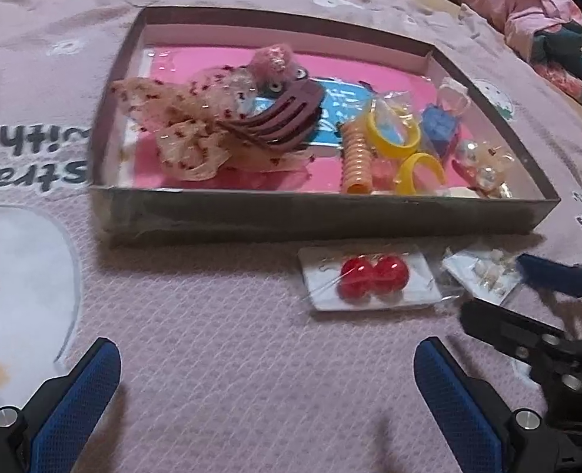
### The point at (x=341, y=390) vs the point at (x=370, y=142): is the first one nearer the camera? Answer yes or no.
Yes

### what depth is the point at (x=296, y=384) at
I need it in centimetres. Number only.
13.6

### quick q: the point at (x=73, y=114) farther from cam than the point at (x=410, y=428)? Answer yes or no.
Yes

### How far is it from the point at (x=341, y=390) over to the point at (x=378, y=4) (centimetres)? Number only.
57.5

### whats closer to the camera the point at (x=378, y=4) or the point at (x=236, y=341)
point at (x=236, y=341)

